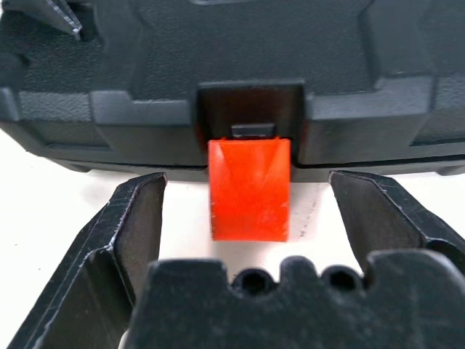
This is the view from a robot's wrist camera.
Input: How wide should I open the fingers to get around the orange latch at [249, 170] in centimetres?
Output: roughly 3 cm
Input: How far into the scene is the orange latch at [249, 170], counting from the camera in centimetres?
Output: roughly 10 cm
